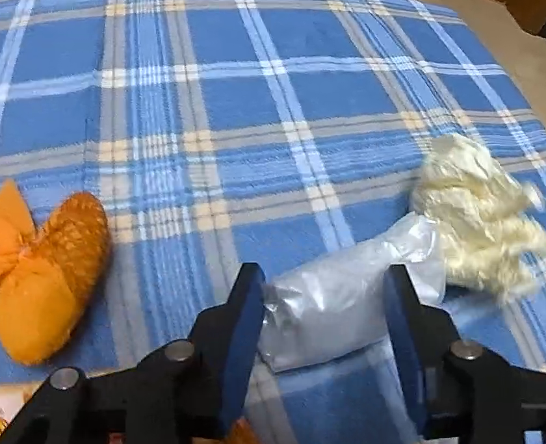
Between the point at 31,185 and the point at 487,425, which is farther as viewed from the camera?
the point at 31,185

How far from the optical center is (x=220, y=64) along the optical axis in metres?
0.201

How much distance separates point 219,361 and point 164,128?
0.122 meters

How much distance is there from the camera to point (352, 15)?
25.2cm

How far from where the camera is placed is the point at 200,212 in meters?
0.157

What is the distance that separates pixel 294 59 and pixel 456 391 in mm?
194

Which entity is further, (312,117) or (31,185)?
(312,117)

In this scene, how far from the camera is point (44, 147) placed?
0.515 ft

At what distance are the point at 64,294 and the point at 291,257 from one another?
0.084m

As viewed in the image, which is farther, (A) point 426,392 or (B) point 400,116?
(B) point 400,116

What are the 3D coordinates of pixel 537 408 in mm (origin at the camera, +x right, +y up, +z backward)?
(50, -40, -61)

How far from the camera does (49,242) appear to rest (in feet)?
0.377

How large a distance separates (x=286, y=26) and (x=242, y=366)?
210mm

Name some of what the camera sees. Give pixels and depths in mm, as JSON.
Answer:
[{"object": "plaid tablecloth", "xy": [203, 81], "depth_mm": 193}]

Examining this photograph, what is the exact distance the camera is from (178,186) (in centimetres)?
16.0

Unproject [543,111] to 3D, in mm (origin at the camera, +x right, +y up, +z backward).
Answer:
(1044, 409, -1248)

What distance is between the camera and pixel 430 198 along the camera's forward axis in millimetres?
147

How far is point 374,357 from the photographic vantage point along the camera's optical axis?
0.139 m
